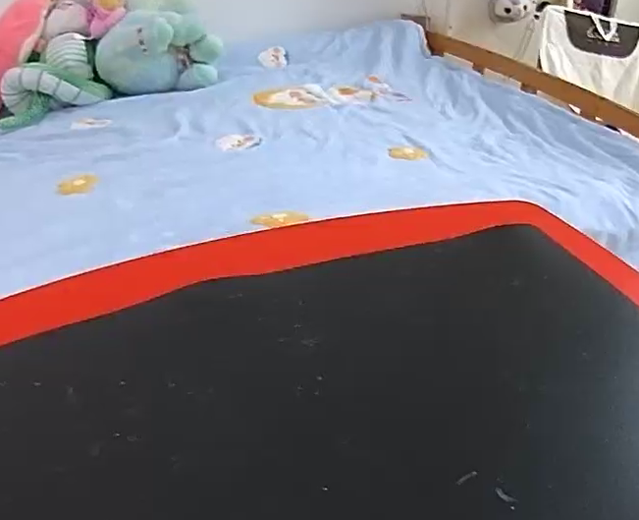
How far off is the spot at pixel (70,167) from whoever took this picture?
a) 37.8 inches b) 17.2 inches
a
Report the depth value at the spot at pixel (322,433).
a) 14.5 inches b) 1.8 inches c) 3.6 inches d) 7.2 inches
a
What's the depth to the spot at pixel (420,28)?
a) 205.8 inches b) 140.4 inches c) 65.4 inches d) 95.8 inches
c
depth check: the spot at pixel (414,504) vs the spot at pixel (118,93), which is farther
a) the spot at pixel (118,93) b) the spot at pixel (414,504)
a
